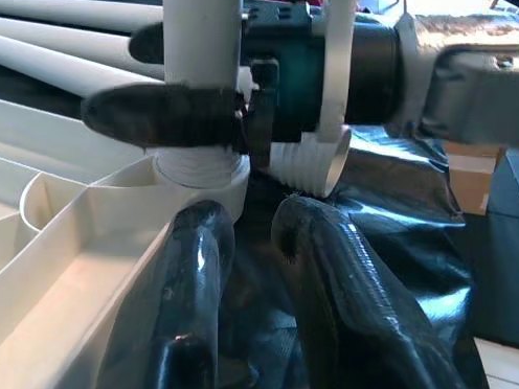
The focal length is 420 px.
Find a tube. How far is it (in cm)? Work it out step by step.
Position in the image: (75, 75)
Edges: (52, 85), (61, 54)
Size in the image = √((61 - 52)² + (85 - 54)²) = 32 px
Real size ≈ 2.7 cm
Distance = focal length × real size / size in the image = 420 × 2.7 / 32 = 35.4 cm
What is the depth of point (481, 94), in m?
0.174
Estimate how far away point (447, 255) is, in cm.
23.9
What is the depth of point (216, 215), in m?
0.091
